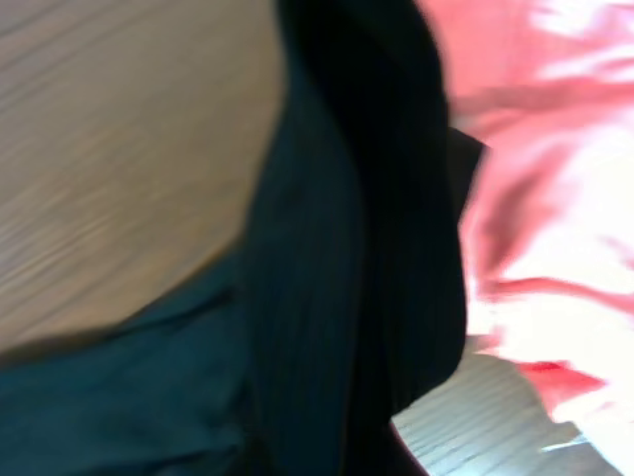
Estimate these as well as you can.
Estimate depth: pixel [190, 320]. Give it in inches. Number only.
10.3
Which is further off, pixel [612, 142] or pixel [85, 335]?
pixel [85, 335]
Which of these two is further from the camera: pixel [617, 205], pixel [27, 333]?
pixel [27, 333]
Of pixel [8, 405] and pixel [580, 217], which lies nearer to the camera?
pixel [580, 217]
